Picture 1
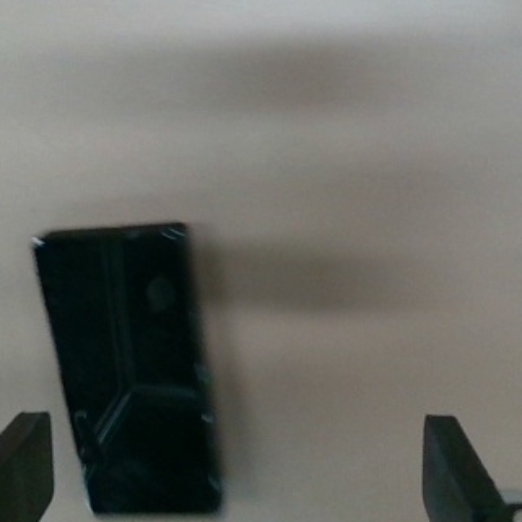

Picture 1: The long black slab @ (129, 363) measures 72 mm across.
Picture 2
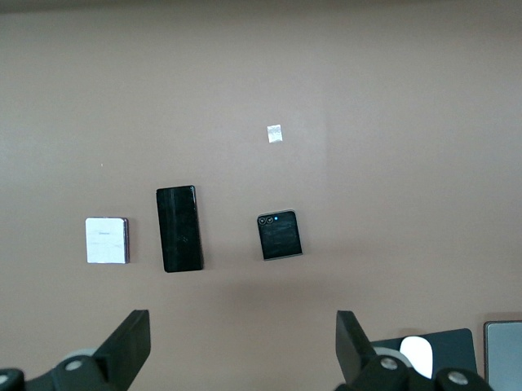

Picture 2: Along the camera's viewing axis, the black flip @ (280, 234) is 578 mm out.
